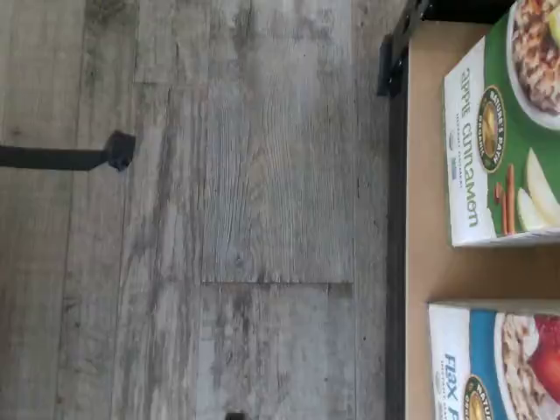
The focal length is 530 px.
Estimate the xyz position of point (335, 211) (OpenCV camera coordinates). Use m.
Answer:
(0.043, -0.007, 0.467)

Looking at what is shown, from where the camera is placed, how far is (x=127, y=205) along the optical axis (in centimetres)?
46.5

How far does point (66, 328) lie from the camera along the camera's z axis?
0.450 m

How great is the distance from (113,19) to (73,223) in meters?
0.191

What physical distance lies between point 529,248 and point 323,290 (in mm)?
166

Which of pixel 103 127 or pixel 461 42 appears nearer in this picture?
pixel 461 42

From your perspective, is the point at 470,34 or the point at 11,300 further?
the point at 11,300

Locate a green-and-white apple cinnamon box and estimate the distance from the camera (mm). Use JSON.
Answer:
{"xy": [499, 141], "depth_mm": 297}

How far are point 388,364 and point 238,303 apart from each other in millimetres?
136

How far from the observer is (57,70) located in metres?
0.483

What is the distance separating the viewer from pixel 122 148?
47.2 centimetres

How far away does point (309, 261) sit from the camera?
460 millimetres

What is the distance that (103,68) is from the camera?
1.586 feet

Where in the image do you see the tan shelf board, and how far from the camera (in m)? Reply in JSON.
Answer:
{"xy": [418, 262], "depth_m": 0.383}

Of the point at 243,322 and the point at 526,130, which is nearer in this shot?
the point at 526,130

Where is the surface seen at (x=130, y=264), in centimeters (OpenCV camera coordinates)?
(-13.6, 3.9, 45.8)

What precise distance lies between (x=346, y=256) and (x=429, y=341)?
0.113 m

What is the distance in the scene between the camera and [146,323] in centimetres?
45.0

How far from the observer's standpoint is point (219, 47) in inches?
19.15
